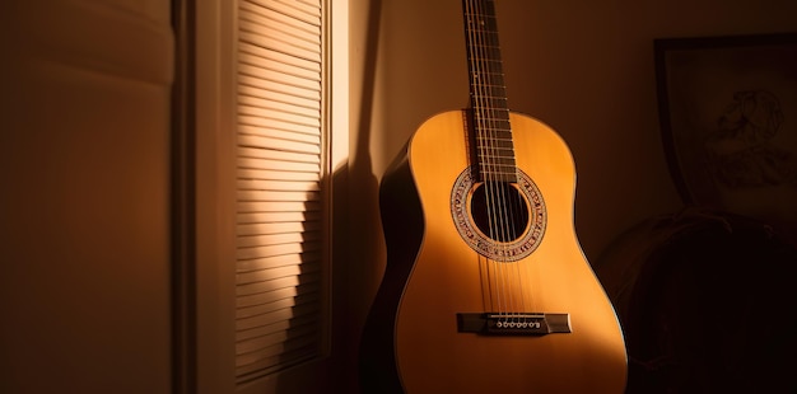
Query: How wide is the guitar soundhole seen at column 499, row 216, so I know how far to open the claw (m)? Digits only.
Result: 0.15
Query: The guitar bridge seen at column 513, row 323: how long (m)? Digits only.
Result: 0.17
